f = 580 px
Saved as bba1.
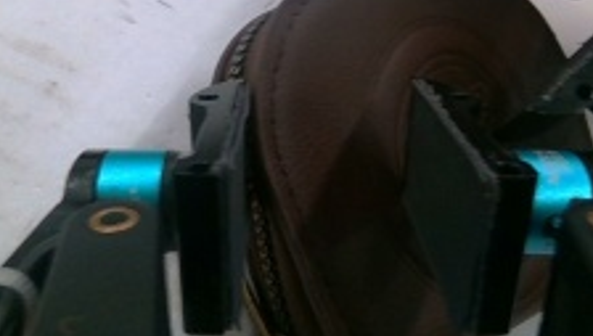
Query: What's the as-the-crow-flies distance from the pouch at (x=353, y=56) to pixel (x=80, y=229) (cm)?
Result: 5.8 centimetres
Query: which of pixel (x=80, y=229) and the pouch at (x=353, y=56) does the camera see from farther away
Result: the pouch at (x=353, y=56)
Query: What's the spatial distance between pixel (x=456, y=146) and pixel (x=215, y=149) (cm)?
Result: 3.4 centimetres
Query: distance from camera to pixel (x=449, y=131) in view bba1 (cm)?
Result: 8.6 centimetres
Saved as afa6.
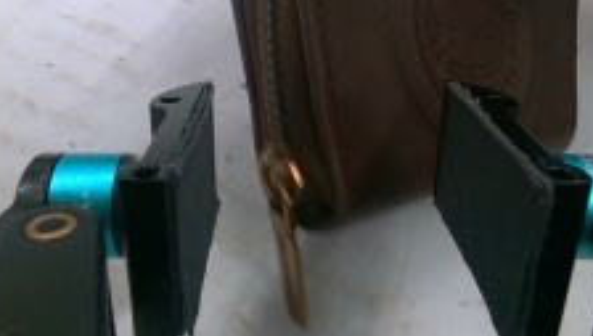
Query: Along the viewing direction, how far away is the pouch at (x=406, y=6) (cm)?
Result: 10.8 centimetres
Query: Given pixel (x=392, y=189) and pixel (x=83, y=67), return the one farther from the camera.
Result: pixel (x=83, y=67)
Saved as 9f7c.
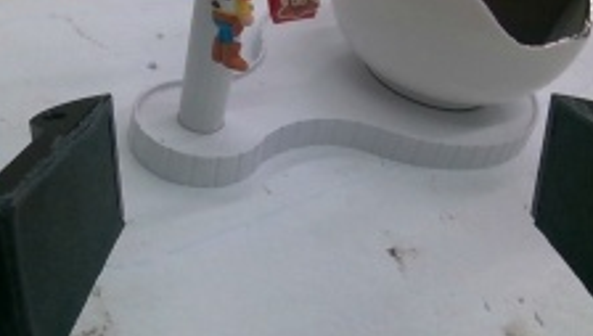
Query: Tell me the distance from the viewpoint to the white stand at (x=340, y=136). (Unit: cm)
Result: 27.6 centimetres
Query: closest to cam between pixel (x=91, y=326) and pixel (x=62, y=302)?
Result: pixel (x=62, y=302)
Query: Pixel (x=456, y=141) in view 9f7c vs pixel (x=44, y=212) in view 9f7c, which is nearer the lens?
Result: pixel (x=44, y=212) in view 9f7c
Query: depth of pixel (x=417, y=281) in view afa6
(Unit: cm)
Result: 14.1 centimetres
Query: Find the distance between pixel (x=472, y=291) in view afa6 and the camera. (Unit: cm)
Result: 14.4 centimetres
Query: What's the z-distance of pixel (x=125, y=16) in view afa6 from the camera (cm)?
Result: 16.3 centimetres
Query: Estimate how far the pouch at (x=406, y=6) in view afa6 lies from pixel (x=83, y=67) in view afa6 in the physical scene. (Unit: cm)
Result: 8.6 centimetres
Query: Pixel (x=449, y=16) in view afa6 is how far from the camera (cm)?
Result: 11.8 centimetres
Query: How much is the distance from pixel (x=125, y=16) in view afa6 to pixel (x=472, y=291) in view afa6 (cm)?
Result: 12.1 centimetres
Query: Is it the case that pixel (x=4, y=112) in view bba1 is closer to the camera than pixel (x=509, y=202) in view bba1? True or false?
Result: false
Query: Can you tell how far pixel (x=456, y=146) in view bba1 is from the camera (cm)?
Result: 8.3 centimetres
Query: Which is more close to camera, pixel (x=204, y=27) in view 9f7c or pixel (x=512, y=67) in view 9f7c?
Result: pixel (x=204, y=27) in view 9f7c
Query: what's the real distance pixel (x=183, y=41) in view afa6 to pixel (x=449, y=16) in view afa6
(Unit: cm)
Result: 8.0 centimetres
